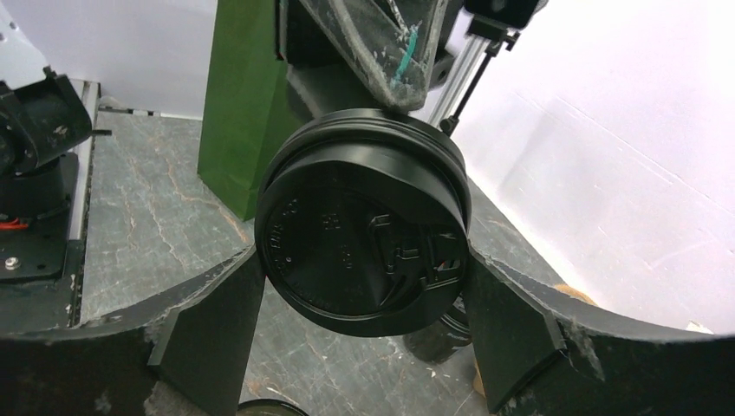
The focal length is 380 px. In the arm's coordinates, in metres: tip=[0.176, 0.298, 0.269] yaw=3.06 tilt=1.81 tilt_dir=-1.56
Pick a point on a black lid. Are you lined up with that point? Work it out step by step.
Black lid: pixel (363, 217)
Spot straight below the gripper: (361, 251)
Gap right in the picture ≈ -0.010 m
Gap up in the picture ≈ -0.017 m, after correcting for the viewing angle (in raw pixels, the point is above the landing spot)
Picture right, in the arm's axes = (cos(yaw), sin(yaw)) = (cos(3.06), sin(3.06)) = (-0.997, 0.082)
Picture up, in the arm's axes = (-sin(yaw), cos(yaw)) = (-0.082, -0.997)
Move = gap right × picture right + gap up × picture up = -0.010 × (-0.997, 0.082) + (-0.017) × (-0.082, -0.997) = (0.011, 0.016) m
Goal = tip + move = (0.176, 0.298) + (0.011, 0.016) = (0.187, 0.314) m
Length of the move = √(0.011² + 0.016²) = 0.019 m
Lined up (within 0.02 m)? 0.019 < 0.02, so yes
